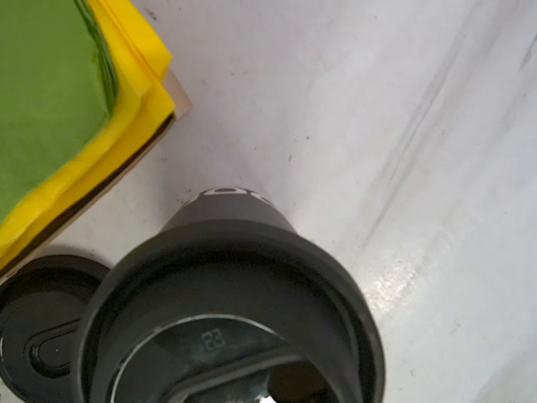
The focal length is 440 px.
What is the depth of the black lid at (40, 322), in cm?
23.3
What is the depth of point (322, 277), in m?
0.11
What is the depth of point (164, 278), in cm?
10.7
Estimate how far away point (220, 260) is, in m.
0.11
